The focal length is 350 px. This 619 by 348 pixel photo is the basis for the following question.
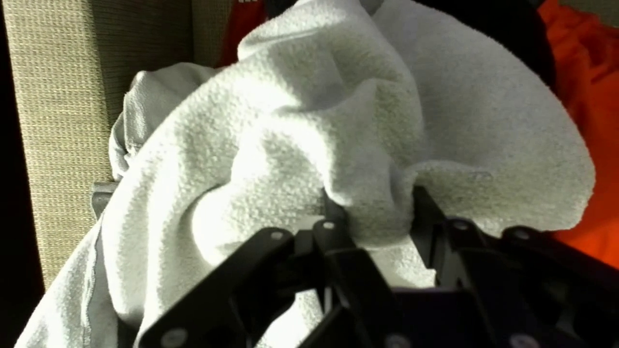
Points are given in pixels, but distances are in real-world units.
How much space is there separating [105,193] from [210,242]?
0.331 metres

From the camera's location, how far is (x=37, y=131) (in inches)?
16.01

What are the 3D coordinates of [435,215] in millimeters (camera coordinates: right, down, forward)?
(49, 16, 141)

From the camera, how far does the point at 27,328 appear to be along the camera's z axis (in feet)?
0.864

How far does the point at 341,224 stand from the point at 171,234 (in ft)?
0.287

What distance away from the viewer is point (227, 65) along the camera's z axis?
57.9 cm

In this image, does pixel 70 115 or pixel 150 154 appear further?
pixel 70 115

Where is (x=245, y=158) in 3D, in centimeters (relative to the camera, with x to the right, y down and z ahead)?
(-2.8, -0.7, 15.1)

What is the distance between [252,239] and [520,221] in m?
0.119

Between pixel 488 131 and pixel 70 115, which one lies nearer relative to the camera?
pixel 488 131

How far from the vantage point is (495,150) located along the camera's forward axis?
162 mm

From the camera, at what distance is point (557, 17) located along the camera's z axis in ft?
1.434

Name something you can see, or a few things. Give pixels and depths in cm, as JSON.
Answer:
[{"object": "armrest", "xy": [62, 145], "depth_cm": 41.1}]

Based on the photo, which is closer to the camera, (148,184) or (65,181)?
(148,184)

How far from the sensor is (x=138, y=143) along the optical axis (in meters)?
0.397

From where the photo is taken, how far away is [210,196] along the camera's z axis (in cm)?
16.0

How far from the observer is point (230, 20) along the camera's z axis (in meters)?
0.566

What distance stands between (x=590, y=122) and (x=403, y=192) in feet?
0.715
